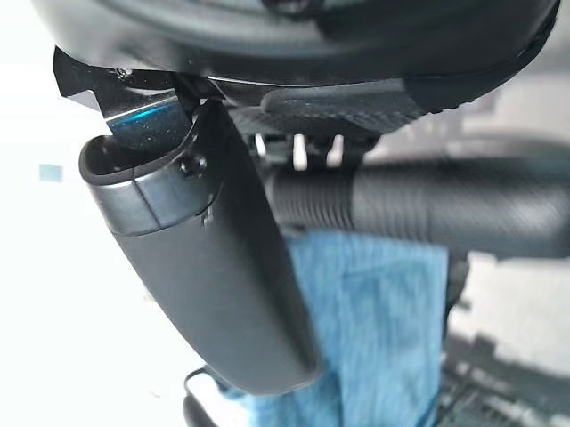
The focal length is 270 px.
Q: Estimate, in the real 3D scene, the distance from the spot at pixel (364,96) to the spot at pixel (313,73). (in cm)
A: 1.5 cm.
Q: Which has the larger distance to the camera, the spot at pixel (313,73) or the spot at pixel (256,190)?
A: The spot at pixel (256,190).
Q: What's the camera depth reading for the spot at pixel (419,208) (cm)?
A: 18.6 cm.
